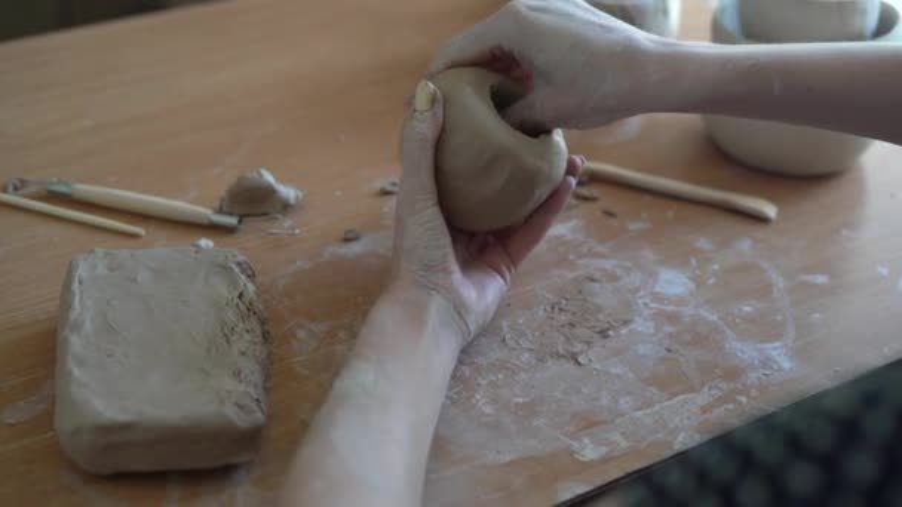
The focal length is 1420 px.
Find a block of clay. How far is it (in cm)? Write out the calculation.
Position in the image: (160, 359)
Edge pixels: (140, 469), (178, 249)
Size in pixels = √((178 − 140)² + (469 − 249)²) = 223 px
Actual size ≈ 14.5 cm
Distance from the camera = focal length × actual size ÷ size in pixels = 1420 × 14.5 ÷ 223 = 92.3 cm
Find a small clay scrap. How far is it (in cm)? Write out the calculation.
Position in the image: (258, 196)
Edge pixels: (223, 197), (301, 193)
Size in pixels = √((301 − 223)² + (197 − 193)²) = 78 px
Actual size ≈ 6.1 cm
Distance from the camera = focal length × actual size ÷ size in pixels = 1420 × 6.1 ÷ 78 = 111.1 cm
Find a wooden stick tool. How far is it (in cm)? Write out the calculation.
Position in the image: (684, 190)
Edge pixels: (583, 166), (778, 212)
Size in pixels = √((778 − 583)² + (212 − 166)²) = 200 px
Actual size ≈ 15.8 cm
Distance from the camera = focal length × actual size ÷ size in pixels = 1420 × 15.8 ÷ 200 = 112.2 cm
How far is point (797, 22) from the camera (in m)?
1.101
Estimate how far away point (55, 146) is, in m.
1.157
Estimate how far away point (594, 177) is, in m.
1.151
